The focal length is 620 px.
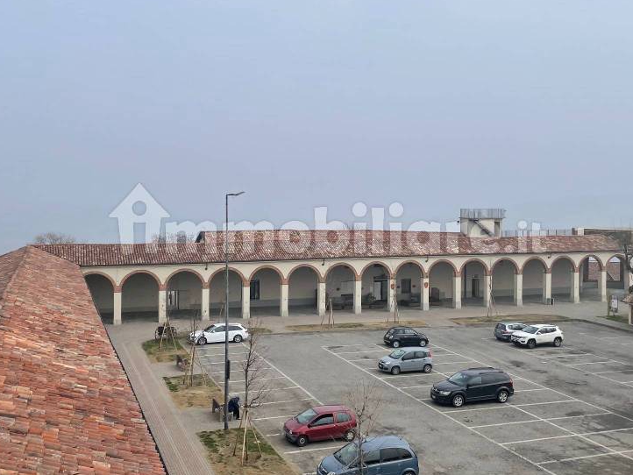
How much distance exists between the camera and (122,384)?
12.2 meters

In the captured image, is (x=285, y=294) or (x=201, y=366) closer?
(x=201, y=366)

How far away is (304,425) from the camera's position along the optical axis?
20.9 meters

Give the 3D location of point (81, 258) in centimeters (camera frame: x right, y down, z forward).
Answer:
(-1575, 138, 4212)

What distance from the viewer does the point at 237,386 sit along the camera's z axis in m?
28.1

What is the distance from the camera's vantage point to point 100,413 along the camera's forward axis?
10.2 m

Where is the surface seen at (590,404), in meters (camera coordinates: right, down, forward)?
(11.37, 6.93, 25.82)

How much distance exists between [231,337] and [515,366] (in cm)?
1651

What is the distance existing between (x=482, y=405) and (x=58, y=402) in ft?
64.1

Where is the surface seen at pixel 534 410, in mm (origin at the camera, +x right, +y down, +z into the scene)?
(8703, 6914, 24893)

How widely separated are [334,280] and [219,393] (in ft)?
85.0

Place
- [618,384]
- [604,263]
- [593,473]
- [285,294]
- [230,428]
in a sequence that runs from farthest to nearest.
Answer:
[604,263] > [285,294] > [618,384] > [230,428] > [593,473]

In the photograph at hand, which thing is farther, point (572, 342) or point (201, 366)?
point (572, 342)

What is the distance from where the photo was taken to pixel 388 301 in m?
51.4

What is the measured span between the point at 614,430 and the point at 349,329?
22.1 meters

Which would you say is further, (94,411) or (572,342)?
(572,342)

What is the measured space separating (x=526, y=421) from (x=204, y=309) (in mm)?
25871

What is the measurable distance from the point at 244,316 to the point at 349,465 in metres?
29.0

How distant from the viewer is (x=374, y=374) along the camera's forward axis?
3057 cm

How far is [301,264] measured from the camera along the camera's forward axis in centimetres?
4674

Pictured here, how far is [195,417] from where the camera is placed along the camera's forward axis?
2372cm

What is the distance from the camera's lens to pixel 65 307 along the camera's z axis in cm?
1834

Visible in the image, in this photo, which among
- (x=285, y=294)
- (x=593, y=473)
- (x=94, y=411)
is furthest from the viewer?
(x=285, y=294)
